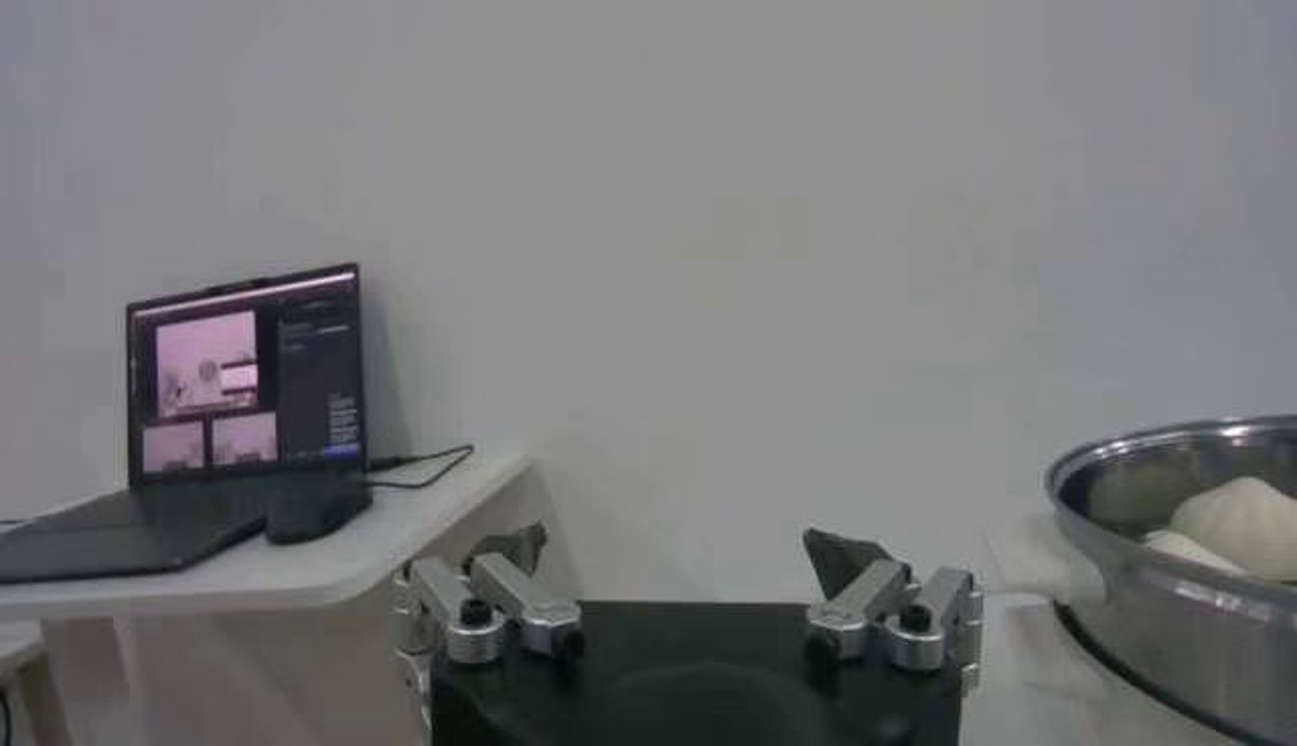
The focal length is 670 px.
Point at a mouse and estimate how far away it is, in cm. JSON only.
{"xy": [309, 513], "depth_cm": 58.0}
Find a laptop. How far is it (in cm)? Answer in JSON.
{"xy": [246, 388], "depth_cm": 82.8}
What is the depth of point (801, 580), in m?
0.747
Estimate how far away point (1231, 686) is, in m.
0.280
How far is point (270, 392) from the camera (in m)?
0.819
